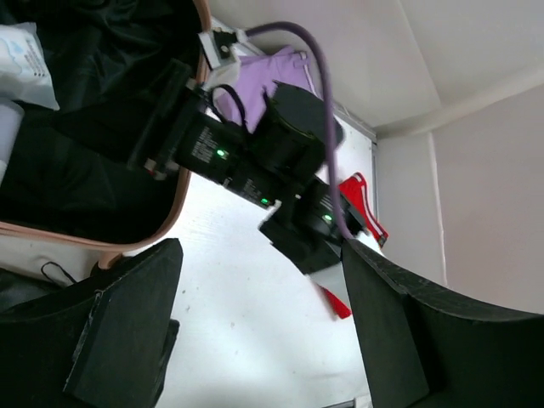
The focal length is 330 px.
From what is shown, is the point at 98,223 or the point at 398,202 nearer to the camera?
the point at 98,223

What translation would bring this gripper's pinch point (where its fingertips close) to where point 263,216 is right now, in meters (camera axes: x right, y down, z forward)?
(-0.016, -0.002, 0.501)

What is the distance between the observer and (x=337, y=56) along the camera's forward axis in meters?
0.774

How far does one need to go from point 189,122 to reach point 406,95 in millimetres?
790

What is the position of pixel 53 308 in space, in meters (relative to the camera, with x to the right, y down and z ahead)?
(-0.049, 0.022, 0.073)

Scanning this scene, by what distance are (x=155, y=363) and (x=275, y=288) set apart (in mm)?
536

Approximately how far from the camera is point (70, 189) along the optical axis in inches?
15.94

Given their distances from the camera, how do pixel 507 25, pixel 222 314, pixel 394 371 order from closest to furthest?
1. pixel 394 371
2. pixel 222 314
3. pixel 507 25

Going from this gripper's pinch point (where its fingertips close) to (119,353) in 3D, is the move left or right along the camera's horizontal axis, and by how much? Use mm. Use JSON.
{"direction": "left", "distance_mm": 36}

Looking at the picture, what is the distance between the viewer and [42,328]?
0.060m

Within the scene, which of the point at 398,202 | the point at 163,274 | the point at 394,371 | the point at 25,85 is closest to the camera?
the point at 394,371

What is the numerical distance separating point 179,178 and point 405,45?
0.616 m

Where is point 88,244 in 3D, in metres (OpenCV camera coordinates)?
(-0.184, 0.035, 0.327)

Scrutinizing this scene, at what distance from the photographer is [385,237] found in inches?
34.19

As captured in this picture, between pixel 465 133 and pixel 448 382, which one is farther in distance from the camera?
pixel 465 133

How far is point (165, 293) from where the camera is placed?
0.127m

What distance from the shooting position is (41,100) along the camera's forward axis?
0.394m

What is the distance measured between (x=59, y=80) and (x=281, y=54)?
1.512 ft

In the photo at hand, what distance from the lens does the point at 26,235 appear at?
293 mm

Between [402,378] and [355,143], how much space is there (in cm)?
92.2

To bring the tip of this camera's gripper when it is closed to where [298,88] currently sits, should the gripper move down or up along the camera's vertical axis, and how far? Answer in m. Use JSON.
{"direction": "up", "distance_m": 0.117}

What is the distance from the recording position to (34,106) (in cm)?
39.8

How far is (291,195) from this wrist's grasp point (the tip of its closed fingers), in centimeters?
15.5

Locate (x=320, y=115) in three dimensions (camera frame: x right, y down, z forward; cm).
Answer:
(3.8, -7.7, 27.2)

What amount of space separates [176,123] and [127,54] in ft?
0.978

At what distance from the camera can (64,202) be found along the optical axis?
1.301 feet

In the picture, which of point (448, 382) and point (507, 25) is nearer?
point (448, 382)
